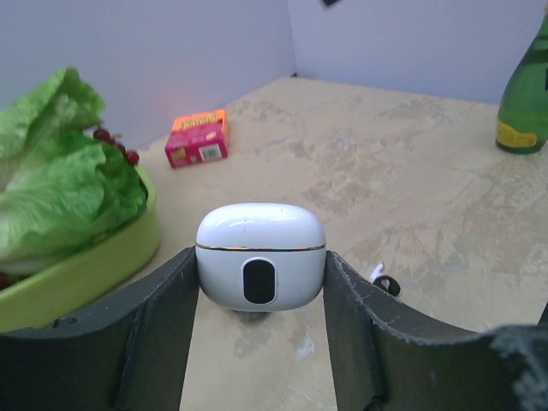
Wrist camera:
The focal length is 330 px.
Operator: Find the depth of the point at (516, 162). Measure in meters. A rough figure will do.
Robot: 0.45 meters.
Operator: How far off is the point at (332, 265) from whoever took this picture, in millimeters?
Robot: 127 millimeters.
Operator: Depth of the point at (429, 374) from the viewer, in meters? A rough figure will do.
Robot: 0.05 meters.
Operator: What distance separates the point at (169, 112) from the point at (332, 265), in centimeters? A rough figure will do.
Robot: 69 centimeters.
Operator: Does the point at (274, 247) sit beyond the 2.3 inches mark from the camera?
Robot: Yep.
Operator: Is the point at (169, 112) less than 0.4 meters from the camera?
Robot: Nope.
